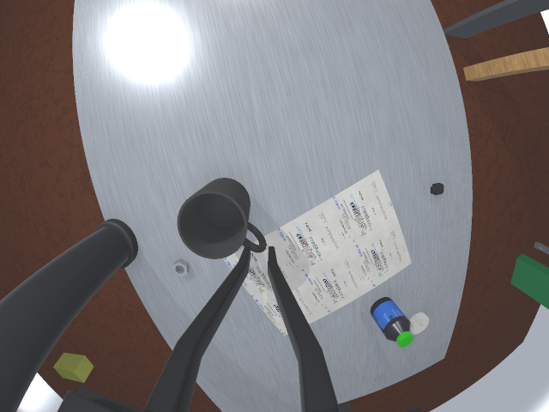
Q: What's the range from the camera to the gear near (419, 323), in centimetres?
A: 43
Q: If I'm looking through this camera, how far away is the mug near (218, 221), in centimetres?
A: 36
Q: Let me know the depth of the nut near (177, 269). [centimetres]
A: 37
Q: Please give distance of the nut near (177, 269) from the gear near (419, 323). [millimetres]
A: 532
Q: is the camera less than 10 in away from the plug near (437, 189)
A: nope
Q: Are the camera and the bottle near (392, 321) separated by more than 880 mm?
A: nope
